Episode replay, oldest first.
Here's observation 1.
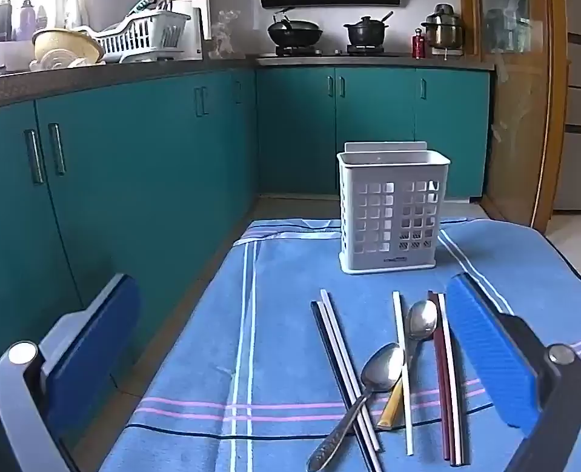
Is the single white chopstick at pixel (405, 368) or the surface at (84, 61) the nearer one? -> the single white chopstick at pixel (405, 368)
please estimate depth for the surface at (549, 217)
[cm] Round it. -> 149 cm
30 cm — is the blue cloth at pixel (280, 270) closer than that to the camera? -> no
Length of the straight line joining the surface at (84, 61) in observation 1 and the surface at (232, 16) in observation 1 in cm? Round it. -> 100 cm
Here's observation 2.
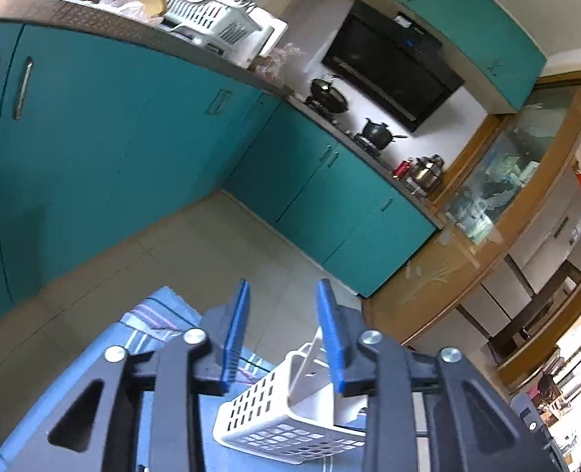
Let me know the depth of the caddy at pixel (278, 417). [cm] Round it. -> 19 cm
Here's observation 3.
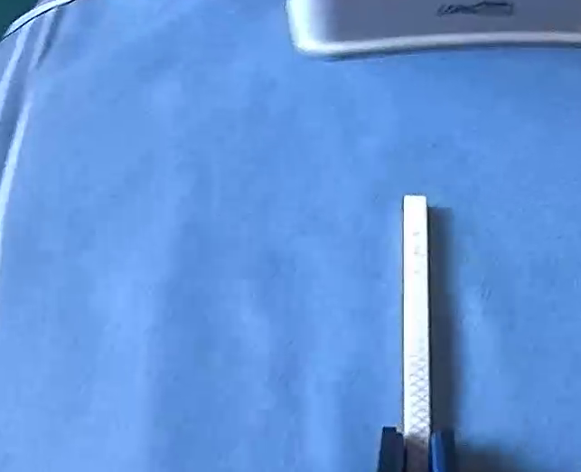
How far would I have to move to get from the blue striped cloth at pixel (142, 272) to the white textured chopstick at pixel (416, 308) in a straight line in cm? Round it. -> 8 cm
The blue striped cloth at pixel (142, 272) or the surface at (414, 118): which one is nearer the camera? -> the blue striped cloth at pixel (142, 272)
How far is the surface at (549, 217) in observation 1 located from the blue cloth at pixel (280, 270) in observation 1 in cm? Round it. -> 159 cm
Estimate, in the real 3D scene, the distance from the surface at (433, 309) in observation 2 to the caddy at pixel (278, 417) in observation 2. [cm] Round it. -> 125 cm
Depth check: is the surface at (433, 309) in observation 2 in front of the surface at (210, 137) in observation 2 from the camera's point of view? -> no
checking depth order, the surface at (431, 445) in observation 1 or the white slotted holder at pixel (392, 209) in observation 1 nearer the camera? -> the surface at (431, 445) in observation 1
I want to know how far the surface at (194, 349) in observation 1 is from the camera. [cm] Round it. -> 39 cm
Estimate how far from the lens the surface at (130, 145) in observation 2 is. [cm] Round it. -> 59 cm
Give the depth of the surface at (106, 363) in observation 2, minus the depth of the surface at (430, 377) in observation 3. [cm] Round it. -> -7 cm
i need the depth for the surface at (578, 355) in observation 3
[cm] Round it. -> 13 cm
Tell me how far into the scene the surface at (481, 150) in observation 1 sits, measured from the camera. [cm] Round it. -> 184 cm
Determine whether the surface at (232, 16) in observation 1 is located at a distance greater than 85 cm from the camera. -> yes
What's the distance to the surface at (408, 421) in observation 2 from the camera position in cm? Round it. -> 5 cm
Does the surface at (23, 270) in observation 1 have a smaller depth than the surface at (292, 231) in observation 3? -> no
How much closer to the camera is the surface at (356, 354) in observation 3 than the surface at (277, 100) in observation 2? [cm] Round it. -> 127 cm
